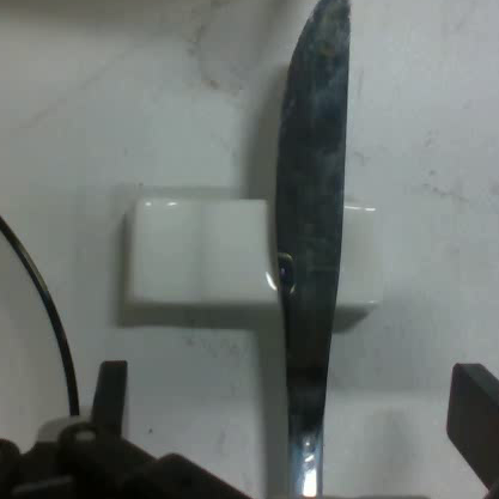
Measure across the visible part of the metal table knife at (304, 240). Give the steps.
Physical span ≈ 1.7 cm
Edge pixels: (277, 239), (340, 242)
Span in pixels = √((340 − 277)² + (242 − 239)²) = 63 px
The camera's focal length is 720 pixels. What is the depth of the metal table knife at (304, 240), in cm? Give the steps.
Depth = focal length × physical span / span in pixels = 720 × 1.7 / 63 = 19.4 cm
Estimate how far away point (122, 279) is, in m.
0.21
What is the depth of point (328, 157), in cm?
19.6
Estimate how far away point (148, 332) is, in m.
0.21
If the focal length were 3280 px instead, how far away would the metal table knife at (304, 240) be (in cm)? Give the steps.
Depth = focal length × physical span / span in pixels = 3280 × 1.7 / 63 = 88.5 cm
